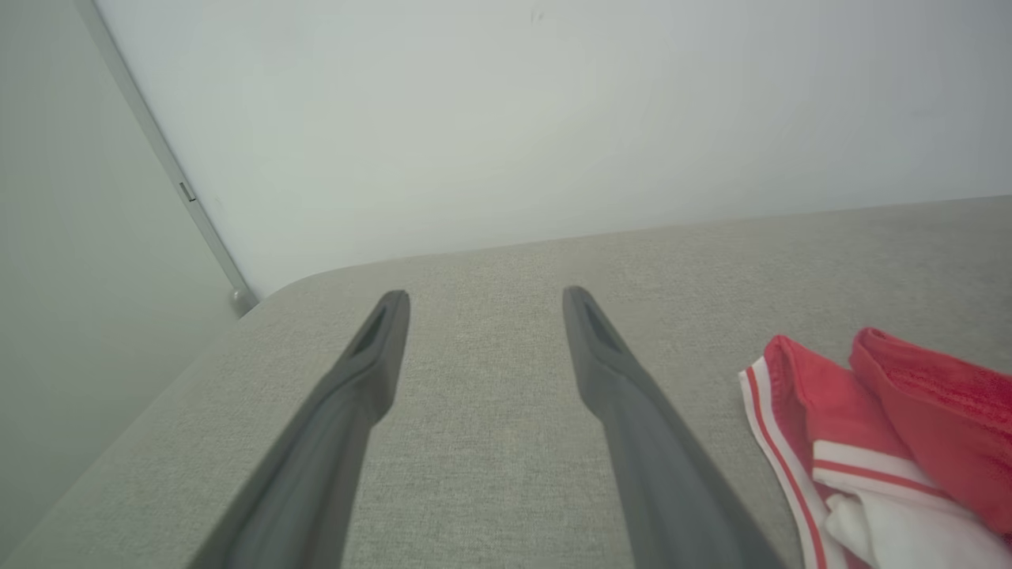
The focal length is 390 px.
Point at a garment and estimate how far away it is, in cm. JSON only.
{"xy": [870, 506], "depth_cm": 14.6}
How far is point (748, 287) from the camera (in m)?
0.318
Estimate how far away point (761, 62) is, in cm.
52.3
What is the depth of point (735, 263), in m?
0.354
